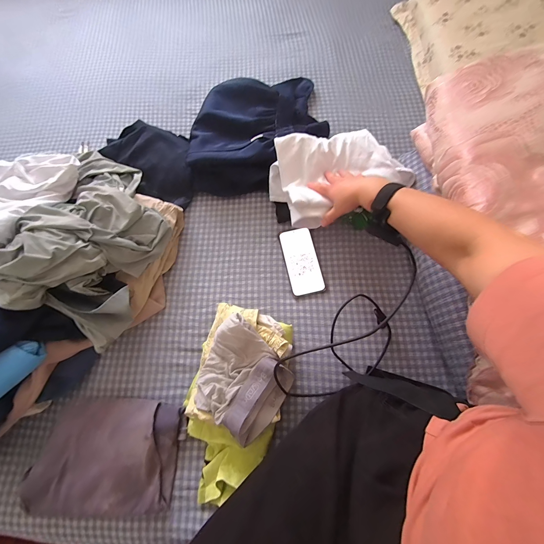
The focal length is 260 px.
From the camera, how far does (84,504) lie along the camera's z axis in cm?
45.9

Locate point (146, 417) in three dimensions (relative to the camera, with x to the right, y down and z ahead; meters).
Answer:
(-0.229, 0.266, 0.474)

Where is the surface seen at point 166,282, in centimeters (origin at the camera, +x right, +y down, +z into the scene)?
(-24.5, 2.4, 60.4)

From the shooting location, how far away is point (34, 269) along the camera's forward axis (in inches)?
16.98

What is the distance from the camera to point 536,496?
0.476 feet

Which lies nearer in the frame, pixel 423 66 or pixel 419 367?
pixel 419 367

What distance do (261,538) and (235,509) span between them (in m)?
0.044

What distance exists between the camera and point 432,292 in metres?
0.506

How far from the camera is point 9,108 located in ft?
2.611

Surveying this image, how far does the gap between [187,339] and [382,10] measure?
123.6 cm

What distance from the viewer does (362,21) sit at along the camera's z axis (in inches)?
34.85

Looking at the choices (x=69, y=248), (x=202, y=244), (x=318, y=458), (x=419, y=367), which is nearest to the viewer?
(x=318, y=458)

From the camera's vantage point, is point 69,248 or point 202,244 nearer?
point 69,248

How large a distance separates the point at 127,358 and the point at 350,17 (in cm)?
126.1

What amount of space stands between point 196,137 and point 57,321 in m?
0.498

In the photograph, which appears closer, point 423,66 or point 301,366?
point 301,366

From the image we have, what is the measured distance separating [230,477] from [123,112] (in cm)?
97.0

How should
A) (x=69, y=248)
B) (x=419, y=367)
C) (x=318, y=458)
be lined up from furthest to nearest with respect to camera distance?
(x=419, y=367)
(x=69, y=248)
(x=318, y=458)

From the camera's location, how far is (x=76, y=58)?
0.851m

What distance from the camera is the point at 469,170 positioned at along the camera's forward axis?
418 mm

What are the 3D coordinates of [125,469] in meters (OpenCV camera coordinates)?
(-0.254, 0.342, 0.451)

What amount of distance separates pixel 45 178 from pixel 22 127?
40.3 centimetres

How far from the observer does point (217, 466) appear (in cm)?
46.3
